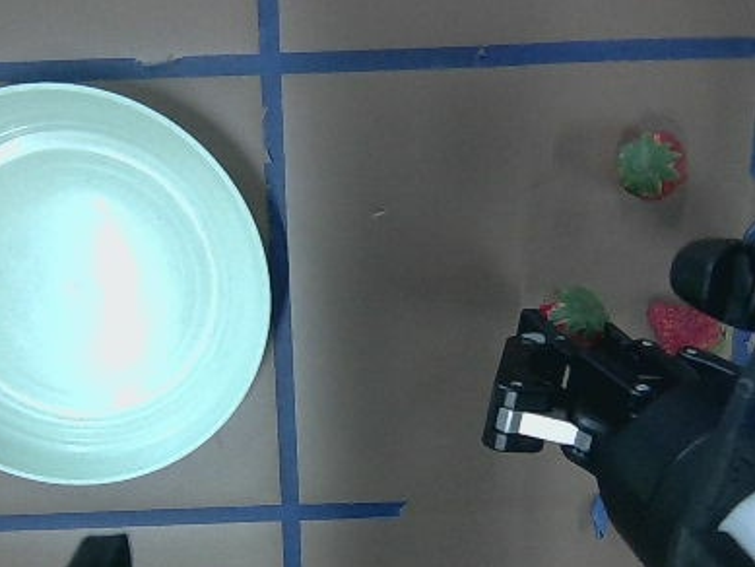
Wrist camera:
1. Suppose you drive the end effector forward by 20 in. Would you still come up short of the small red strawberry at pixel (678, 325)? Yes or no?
No
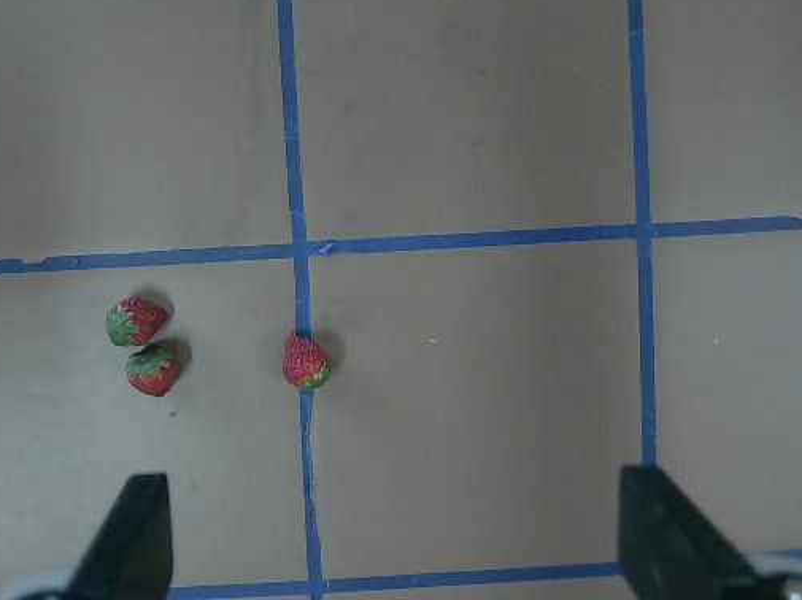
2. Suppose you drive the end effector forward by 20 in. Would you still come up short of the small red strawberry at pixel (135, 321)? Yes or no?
No
